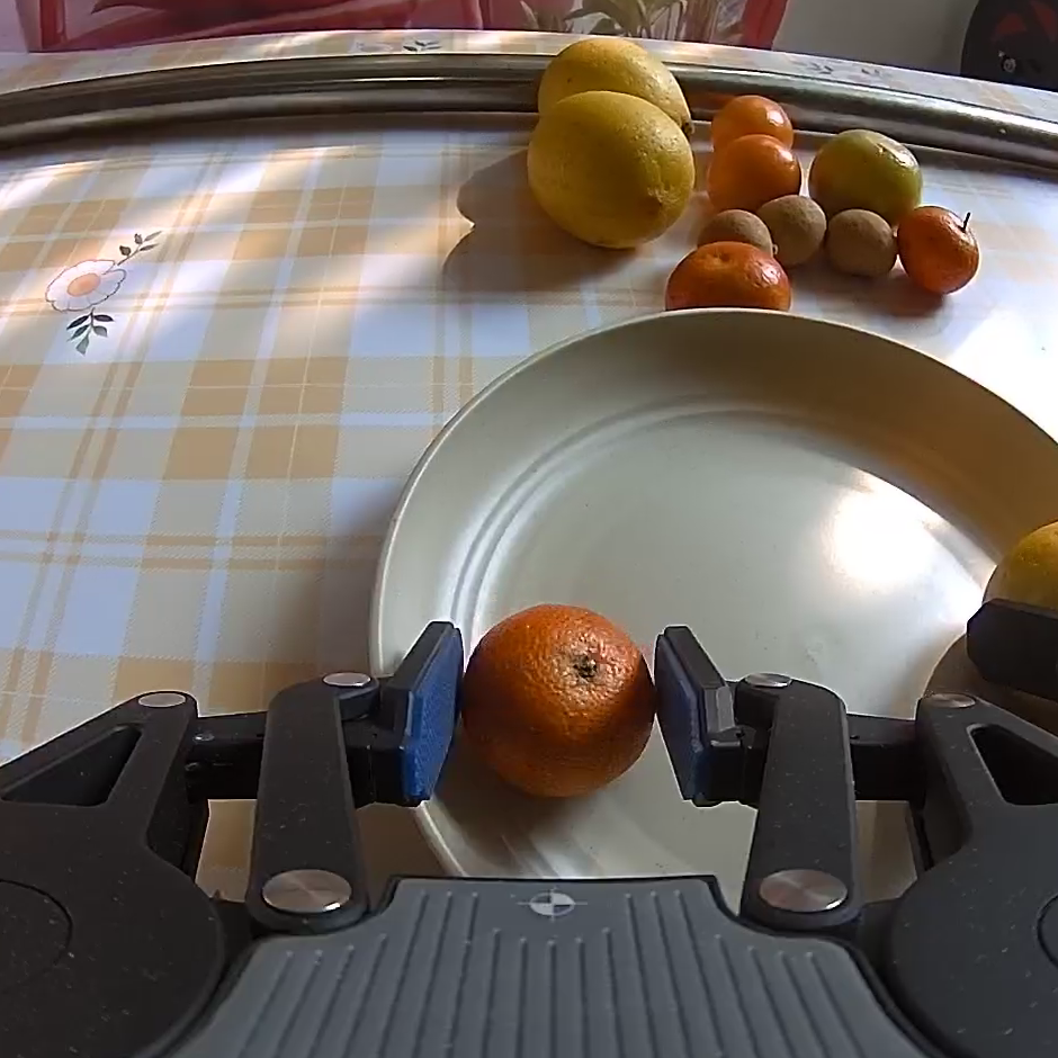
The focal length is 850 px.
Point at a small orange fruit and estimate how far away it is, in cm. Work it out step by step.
Pixel: (723, 274)
Endpoints: (670, 276), (787, 276)
Span in the image = 787 - 670 = 117 px
Actual span ~ 3.7 cm
Distance = focal length * actual span / span in the image = 850 * 3.7 / 117 = 26.9 cm
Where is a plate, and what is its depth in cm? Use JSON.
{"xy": [809, 492], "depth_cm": 22.5}
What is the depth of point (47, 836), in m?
0.060
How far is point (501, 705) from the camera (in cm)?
13.3
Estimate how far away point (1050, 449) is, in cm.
21.4
